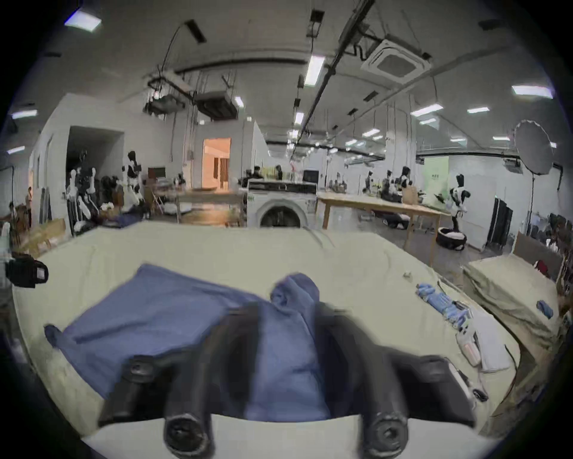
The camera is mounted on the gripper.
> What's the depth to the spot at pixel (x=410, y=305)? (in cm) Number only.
36.8
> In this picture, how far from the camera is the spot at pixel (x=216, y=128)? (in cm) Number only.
536.7
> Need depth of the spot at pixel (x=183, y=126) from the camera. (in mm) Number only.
4615
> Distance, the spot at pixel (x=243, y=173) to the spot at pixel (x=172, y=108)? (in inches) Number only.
146.2
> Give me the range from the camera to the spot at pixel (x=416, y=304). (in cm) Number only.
36.7
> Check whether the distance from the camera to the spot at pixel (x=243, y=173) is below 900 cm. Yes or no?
Yes
